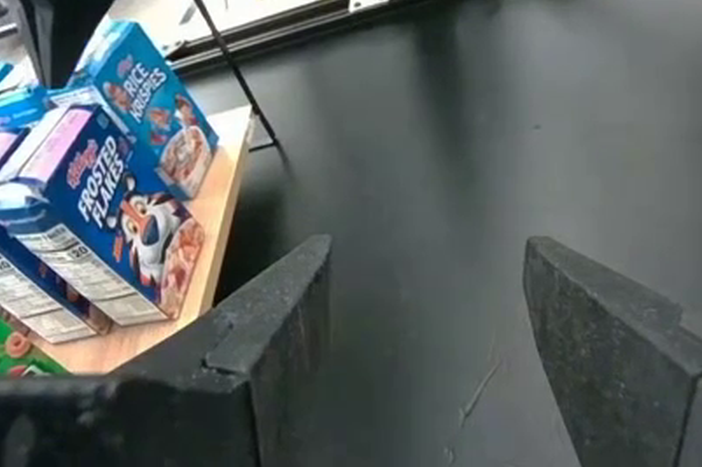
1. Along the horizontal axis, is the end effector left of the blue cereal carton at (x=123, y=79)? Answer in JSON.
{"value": false}
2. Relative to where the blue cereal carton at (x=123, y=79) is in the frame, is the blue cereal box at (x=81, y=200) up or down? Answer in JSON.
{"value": "down"}
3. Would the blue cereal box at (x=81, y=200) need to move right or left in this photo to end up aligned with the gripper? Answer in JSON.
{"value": "right"}
